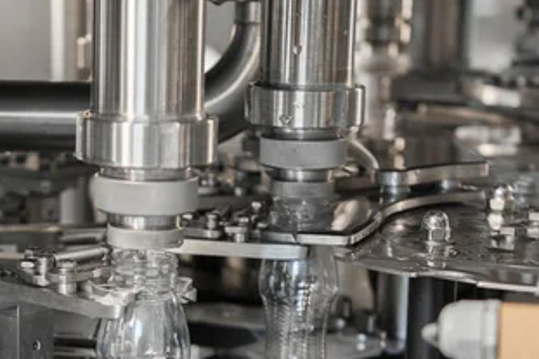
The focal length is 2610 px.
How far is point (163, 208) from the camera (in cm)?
143.8
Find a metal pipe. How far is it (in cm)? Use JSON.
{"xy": [23, 104], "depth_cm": 173.2}
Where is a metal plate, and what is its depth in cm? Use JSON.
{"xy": [453, 254], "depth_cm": 157.7}
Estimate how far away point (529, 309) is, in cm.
129.2
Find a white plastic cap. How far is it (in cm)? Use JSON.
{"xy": [467, 332], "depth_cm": 131.3}
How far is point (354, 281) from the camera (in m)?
1.949
